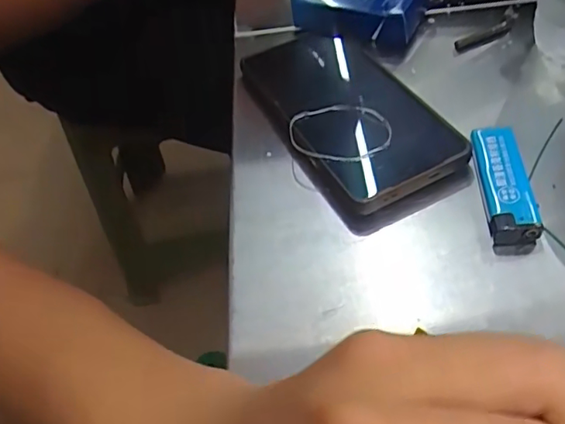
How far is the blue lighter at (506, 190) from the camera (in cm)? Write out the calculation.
Edge pixels: (492, 127), (522, 254)
Real size ≈ 6.9 cm
Size in pixels = sqrt((522 - 492)^2 + (254 - 127)^2) = 130 px
Focal length ≈ 550 px
Distance = focal length * real size / size in pixels = 550 * 6.9 / 130 = 29.2 cm
